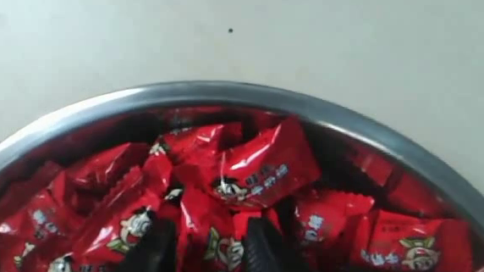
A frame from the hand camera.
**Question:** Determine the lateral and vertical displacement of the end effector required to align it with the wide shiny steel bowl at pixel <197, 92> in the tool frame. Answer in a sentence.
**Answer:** The end effector points straight at the wide shiny steel bowl at pixel <197, 92> after shifting 4mm left and 38mm up.

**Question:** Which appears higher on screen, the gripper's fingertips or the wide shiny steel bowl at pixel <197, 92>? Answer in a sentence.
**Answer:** The wide shiny steel bowl at pixel <197, 92> is higher in the picture.

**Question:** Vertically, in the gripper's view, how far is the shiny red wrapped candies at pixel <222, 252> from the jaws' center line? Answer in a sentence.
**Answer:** The gripper-frame vertical offset from the gripper line to the shiny red wrapped candies at pixel <222, 252> comes out to 8mm down.

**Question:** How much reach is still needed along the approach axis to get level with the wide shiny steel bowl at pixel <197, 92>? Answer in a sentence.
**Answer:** The wide shiny steel bowl at pixel <197, 92> lies ahead of the gripper tips, along the gripper axis, by 29mm.

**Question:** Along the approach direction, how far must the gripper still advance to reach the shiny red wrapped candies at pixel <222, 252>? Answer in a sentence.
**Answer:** The remaining forward travel before the fingers are even with the shiny red wrapped candies at pixel <222, 252> is 9mm.

